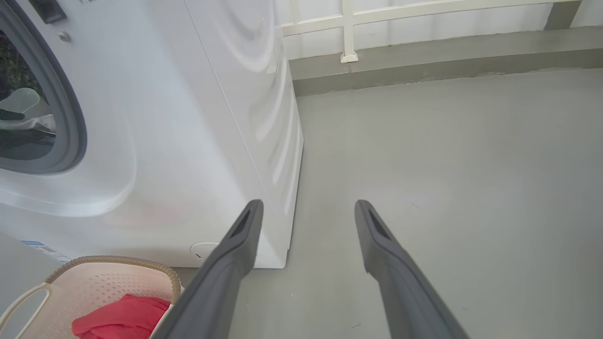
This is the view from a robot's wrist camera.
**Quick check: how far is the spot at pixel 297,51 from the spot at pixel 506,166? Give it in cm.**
I get 96.4 centimetres.

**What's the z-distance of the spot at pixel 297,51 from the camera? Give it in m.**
That's 1.090 metres.

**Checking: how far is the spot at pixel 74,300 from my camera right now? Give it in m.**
Looks like 0.417 metres.

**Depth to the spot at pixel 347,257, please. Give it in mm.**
The depth is 474 millimetres.

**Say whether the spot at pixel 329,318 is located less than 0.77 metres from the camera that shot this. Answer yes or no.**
Yes.

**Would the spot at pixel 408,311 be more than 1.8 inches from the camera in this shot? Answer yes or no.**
Yes.

